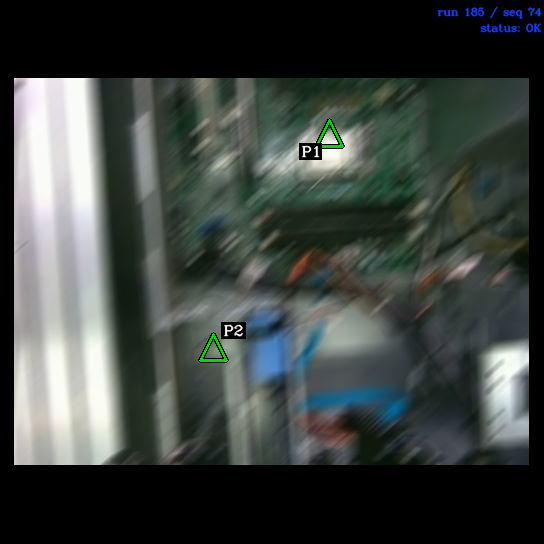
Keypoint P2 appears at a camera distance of 14.8 inches.
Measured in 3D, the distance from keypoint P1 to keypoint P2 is 9.7 inches.
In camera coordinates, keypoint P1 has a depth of 14.3 inches.
